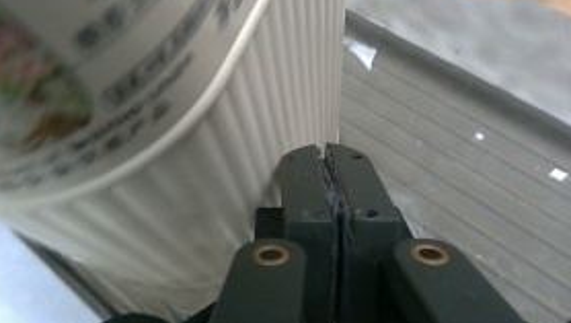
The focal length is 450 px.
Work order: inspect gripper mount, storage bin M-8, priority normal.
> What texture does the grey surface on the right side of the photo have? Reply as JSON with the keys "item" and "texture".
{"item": "grey surface", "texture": "parallel grooves"}
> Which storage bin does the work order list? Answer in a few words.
Storage bin M-8
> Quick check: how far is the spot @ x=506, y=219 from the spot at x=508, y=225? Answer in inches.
0.1
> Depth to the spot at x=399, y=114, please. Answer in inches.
7.3
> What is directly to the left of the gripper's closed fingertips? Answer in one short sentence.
A pale container with printing on it is to the left of the fingertips.
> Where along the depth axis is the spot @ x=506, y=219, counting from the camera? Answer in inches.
6.4
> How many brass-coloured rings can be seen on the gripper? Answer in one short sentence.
There are two brass-coloured rings on the gripper.
